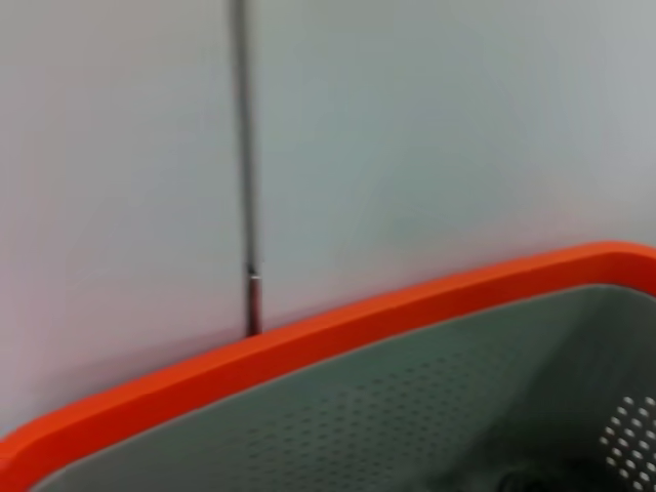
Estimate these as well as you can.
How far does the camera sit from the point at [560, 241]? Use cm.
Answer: 34.7
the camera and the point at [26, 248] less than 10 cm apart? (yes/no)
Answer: No.
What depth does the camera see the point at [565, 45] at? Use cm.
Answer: 26.2
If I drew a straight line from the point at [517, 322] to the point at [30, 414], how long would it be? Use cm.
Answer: 24.3
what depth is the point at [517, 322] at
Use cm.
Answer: 34.2
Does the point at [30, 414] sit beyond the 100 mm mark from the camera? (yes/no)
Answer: Yes.
